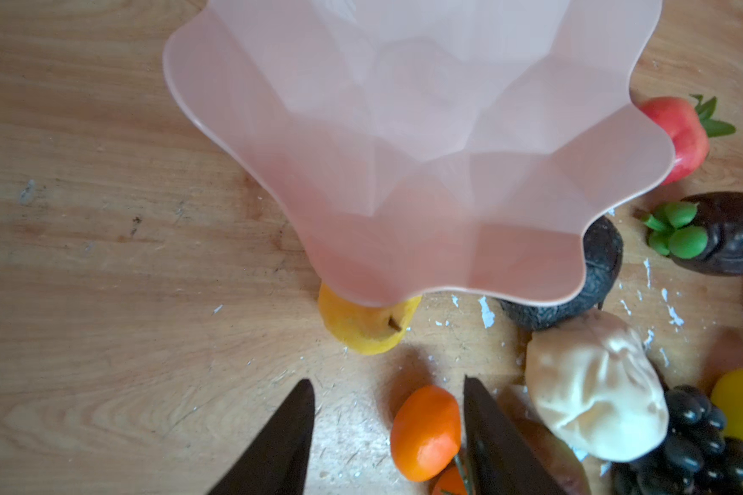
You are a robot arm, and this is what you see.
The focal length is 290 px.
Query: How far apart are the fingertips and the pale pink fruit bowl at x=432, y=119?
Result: 6.3 in
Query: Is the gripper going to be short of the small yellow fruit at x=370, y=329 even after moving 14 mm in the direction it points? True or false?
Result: True
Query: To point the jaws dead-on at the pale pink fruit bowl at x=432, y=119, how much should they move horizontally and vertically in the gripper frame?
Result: 1.3 in to the right, then 2.5 in up
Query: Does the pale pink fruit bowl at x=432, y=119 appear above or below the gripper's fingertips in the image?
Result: Above
